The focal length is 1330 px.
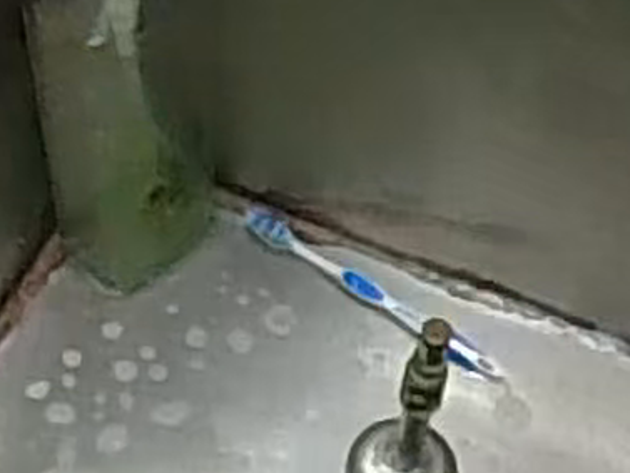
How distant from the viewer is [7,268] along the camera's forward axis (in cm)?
82.4

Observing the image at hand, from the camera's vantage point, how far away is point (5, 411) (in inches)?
29.99

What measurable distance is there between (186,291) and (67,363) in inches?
3.35

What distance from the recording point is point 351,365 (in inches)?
31.27

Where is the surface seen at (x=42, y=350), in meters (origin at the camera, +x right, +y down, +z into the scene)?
(-0.161, 0.068, 0.784)

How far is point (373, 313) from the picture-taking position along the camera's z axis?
2.663 ft

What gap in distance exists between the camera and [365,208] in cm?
84.5

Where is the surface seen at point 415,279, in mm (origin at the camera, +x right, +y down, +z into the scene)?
(63, 28, 835)

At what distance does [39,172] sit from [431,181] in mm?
244

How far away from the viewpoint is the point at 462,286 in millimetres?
831

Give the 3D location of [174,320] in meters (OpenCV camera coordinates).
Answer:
(-0.085, 0.051, 0.804)

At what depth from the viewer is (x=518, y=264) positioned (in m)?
0.825

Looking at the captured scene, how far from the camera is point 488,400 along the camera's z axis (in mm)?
783

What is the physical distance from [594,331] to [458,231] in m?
0.104

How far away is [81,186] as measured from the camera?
826mm
